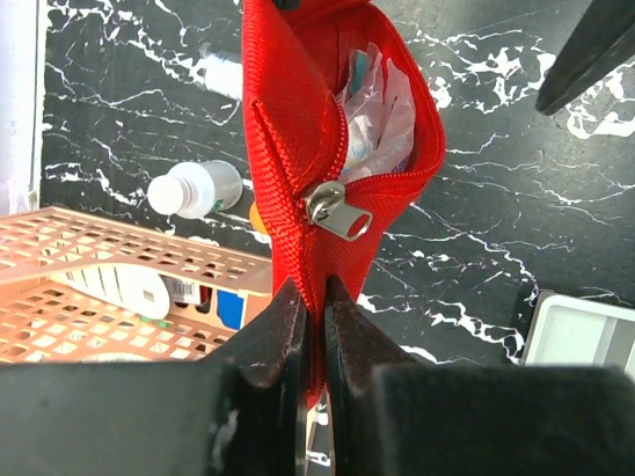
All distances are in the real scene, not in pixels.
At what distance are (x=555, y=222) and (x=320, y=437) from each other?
0.999 ft

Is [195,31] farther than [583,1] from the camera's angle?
Yes

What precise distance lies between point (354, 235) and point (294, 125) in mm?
35

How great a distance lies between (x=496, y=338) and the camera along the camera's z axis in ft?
1.315

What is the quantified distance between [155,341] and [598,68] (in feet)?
1.291

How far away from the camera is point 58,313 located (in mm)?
433

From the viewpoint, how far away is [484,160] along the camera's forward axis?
37.1 cm

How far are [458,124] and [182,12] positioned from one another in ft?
0.867

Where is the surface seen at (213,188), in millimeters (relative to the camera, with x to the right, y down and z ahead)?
(-83, -40, 367)

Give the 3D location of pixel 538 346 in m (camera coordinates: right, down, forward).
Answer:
(0.176, 0.087, 0.360)

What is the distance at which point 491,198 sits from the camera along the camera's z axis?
1.235ft

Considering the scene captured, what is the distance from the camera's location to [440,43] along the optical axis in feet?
1.180

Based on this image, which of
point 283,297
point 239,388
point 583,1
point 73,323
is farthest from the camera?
point 73,323

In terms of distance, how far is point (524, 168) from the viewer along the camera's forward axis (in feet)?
1.199

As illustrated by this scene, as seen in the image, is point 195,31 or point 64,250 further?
point 195,31

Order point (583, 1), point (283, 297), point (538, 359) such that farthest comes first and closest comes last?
point (538, 359) → point (583, 1) → point (283, 297)

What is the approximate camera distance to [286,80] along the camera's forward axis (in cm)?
9.6

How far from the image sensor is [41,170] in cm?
47.5

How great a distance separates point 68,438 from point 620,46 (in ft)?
0.447

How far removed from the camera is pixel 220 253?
0.431m

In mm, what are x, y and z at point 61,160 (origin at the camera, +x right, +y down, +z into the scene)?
(-263, -80, 466)

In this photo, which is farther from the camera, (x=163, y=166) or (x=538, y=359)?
(x=163, y=166)

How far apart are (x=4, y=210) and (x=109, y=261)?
0.700 feet
